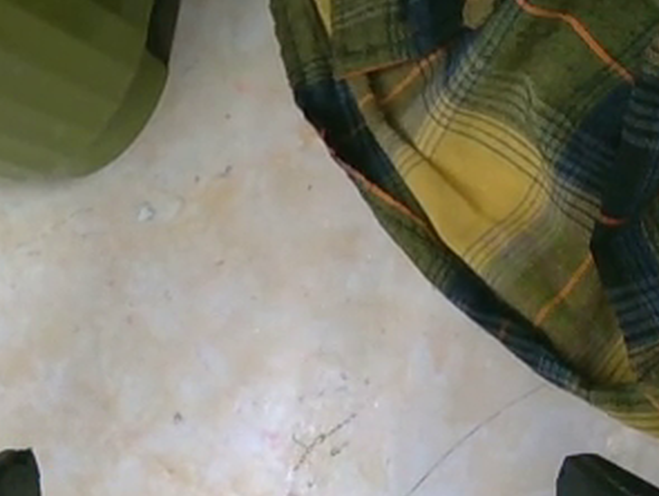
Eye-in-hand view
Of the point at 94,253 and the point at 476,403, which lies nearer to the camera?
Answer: The point at 476,403
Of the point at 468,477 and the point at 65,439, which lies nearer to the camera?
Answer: The point at 468,477
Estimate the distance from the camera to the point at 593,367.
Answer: About 26.6 centimetres
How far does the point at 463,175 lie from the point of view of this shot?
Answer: About 29.4 centimetres
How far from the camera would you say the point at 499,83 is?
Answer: About 27.6 centimetres
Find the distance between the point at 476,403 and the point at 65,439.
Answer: About 19.0 centimetres
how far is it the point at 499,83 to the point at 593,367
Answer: About 9.2 centimetres
